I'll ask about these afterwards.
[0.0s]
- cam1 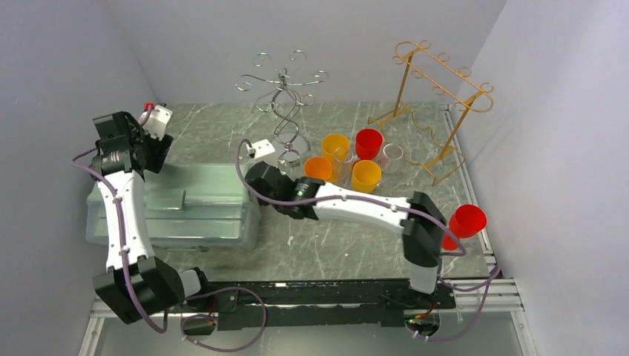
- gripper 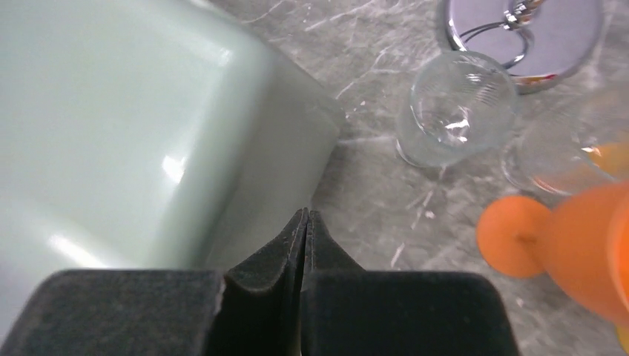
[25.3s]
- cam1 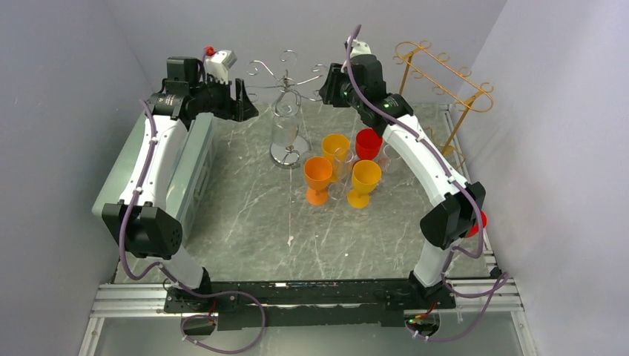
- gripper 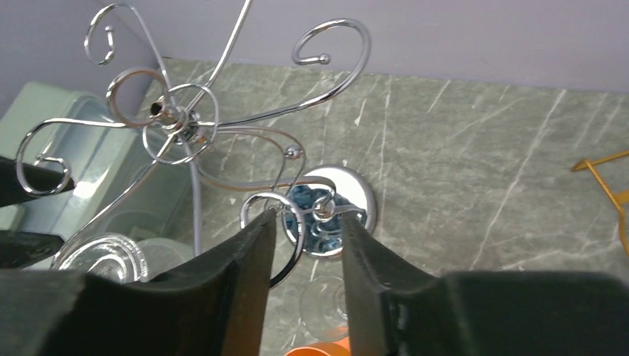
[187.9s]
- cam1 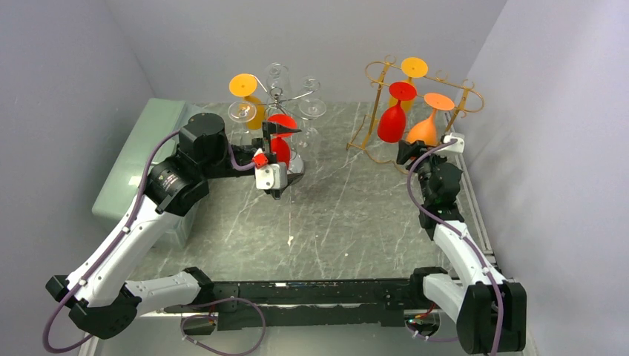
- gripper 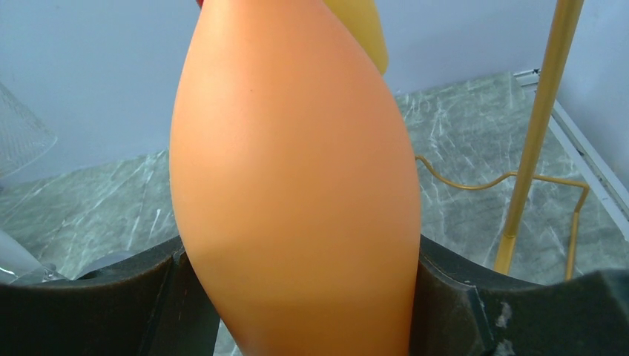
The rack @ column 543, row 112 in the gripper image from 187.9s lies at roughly 189 mm from the camera.
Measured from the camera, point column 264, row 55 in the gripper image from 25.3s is 603 mm away.
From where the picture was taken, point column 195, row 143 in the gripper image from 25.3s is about 226 mm away.
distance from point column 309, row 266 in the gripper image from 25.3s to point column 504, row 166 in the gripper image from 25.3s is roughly 308 mm
